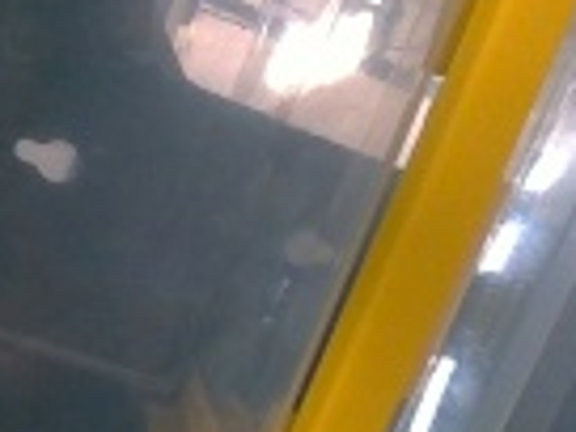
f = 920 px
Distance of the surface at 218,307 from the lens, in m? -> Approximately 0.144 m.
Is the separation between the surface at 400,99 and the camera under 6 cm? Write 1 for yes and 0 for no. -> 0
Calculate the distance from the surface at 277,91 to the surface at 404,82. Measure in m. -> Approximately 0.020 m.
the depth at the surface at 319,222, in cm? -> Approximately 14.4 cm.
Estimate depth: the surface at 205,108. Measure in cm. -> Approximately 13.5 cm.
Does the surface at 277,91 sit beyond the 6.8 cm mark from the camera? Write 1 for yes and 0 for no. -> 1
